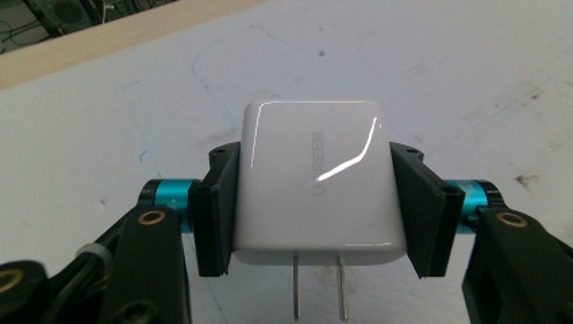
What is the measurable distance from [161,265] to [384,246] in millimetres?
60

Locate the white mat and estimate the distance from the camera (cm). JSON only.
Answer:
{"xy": [439, 74], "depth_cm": 21.6}

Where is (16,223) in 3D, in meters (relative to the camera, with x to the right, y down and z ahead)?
(-0.144, 0.033, 0.156)

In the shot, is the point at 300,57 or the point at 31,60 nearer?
the point at 300,57

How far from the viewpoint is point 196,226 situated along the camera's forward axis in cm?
7.5

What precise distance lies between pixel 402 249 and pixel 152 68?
22.0 cm

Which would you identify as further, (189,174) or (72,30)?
(72,30)

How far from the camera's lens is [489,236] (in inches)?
2.57

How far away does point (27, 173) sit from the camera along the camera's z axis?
0.569 ft

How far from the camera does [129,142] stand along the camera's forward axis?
0.19m

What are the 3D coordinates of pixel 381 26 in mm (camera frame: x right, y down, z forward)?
(82, -117, 252)

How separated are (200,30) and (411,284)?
0.809ft

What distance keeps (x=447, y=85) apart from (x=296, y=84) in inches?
4.27

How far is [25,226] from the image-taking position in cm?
15.5

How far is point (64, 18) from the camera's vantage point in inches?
42.67

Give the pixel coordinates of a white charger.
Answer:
[315,185]

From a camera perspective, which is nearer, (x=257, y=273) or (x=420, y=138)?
(x=257, y=273)

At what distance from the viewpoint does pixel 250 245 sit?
8.5 centimetres

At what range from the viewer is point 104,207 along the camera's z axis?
0.526 feet
